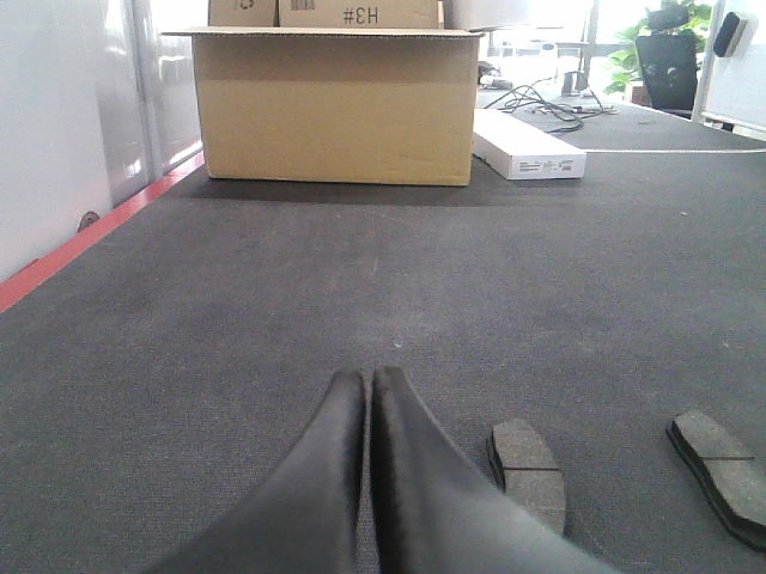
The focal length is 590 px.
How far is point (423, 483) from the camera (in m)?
0.078
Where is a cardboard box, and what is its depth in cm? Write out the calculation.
Location: (371, 107)
Edge pixels: (199, 102), (473, 108)
Apparent span = sqrt((473 - 199)^2 + (108 - 102)^2) = 274 px
Real span ≈ 44.6 cm
Distance from the camera = focal length * real span / apparent span = 590 * 44.6 / 274 = 96.0 cm
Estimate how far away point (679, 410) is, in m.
0.419
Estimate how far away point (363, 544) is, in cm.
28.8
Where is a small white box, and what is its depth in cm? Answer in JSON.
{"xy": [520, 150], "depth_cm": 106.4}
